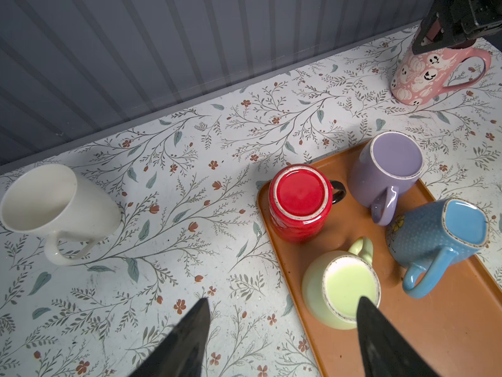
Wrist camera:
In image terms, which way, left or right, should the gripper shift to go from the red mug at [302, 198] over to the blue mug at [434, 236]? right
To touch the white mug at [53, 204] and then the red mug at [302, 198], should the gripper travel to the left or right? right
Horizontally in the camera view, the space between the white mug at [53, 204] and the pink ghost-patterned mug at [423, 72] lies on which side of the white mug at [53, 204], right or left? right
If the camera's far clipping plane were pulled steadily inward, which of the blue mug at [434, 236] or the pink ghost-patterned mug at [423, 72] would get clipped first? the pink ghost-patterned mug
